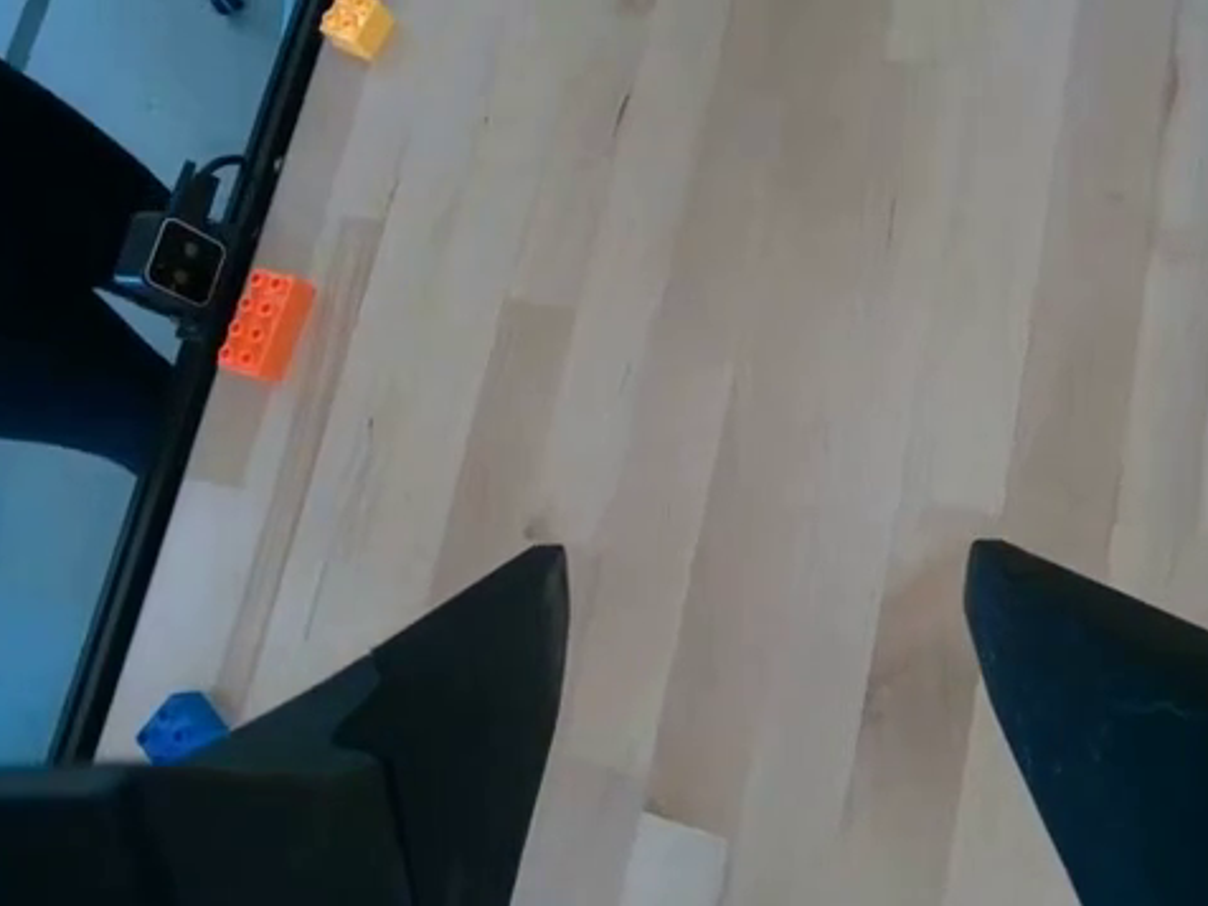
Operator: which way does the blue block at column 186, row 727 move in the image to get to the orange-red block at column 277, row 300, up or down?
Robot: up
Operator: From this view, does the orange-red block at column 277, row 300 appear wider than 0.06 meters? Write 1 for yes and 0 for no.
Robot: 0
